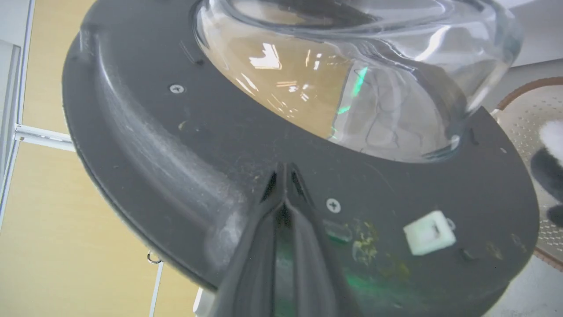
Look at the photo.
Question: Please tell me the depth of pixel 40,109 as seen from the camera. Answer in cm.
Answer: 83.2 cm.

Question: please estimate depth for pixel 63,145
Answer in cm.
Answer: 91.6 cm.

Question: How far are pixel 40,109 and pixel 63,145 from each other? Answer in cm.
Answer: 16.8 cm.

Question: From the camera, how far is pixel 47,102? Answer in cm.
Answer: 84.9 cm.

